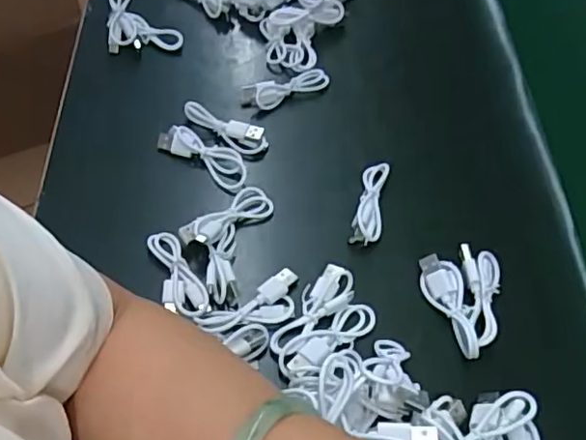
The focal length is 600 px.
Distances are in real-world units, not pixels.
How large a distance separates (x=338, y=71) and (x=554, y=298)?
10.54 inches

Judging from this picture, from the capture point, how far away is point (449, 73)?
51.0 cm

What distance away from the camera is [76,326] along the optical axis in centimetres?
26.6

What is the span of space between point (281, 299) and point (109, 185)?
152mm

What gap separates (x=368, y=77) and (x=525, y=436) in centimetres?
30.0

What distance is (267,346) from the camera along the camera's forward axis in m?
0.376

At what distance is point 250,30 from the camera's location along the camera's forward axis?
22.04 inches

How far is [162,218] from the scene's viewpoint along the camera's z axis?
418 millimetres

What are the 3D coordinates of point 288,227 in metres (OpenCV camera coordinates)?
(-0.005, 0.005, 0.438)

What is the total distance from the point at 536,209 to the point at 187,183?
0.285 m

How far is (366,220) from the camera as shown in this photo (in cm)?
42.7

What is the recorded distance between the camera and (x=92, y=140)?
457mm

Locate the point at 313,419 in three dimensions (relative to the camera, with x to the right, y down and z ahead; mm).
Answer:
(8, 89, 273)

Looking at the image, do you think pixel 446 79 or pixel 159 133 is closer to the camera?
pixel 159 133

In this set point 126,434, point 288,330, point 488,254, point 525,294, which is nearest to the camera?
point 126,434

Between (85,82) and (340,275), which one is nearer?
(340,275)

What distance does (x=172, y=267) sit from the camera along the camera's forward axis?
397 mm

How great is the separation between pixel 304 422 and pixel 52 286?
12.8 cm

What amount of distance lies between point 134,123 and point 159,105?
2.6cm

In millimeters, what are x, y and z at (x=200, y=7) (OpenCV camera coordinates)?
(-87, -198, 552)

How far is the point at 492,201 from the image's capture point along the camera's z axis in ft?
1.698

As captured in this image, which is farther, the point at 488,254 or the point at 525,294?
the point at 525,294

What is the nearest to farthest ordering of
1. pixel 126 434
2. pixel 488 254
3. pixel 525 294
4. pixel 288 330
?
pixel 126 434
pixel 288 330
pixel 488 254
pixel 525 294
